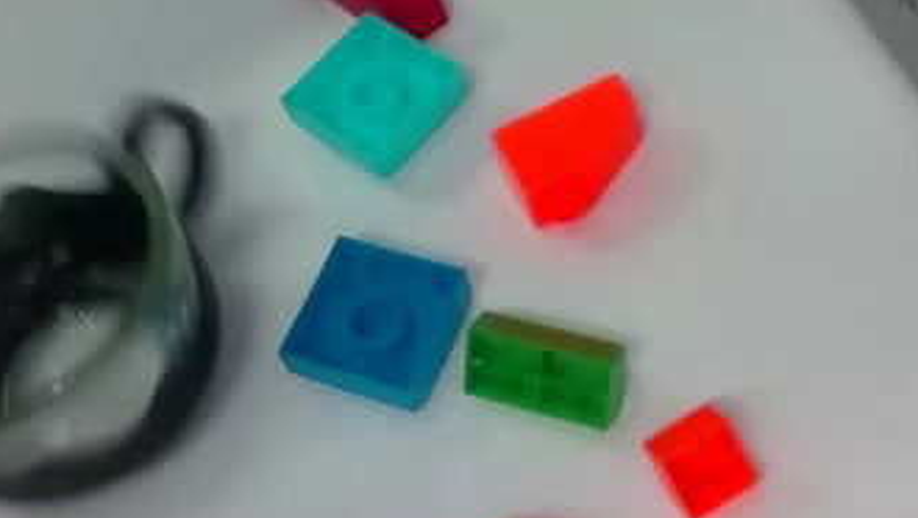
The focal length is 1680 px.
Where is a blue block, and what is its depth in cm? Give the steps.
Location: (376, 330)
Endpoints: (310, 298), (452, 346)
Span in pixels = √((452 - 310)² + (346 - 298)²) = 150 px
Physical span ≈ 3.3 cm
Depth = focal length × physical span / span in pixels = 1680 × 3.3 / 150 = 37.0 cm
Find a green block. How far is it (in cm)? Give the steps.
Location: (549, 371)
Endpoints: (469, 350), (625, 391)
Span in pixels = √((625 - 469)² + (391 - 350)²) = 161 px
Physical span ≈ 3.3 cm
Depth = focal length × physical span / span in pixels = 1680 × 3.3 / 161 = 34.4 cm
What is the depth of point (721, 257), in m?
0.357
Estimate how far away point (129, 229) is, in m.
0.360
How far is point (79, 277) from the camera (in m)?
0.373
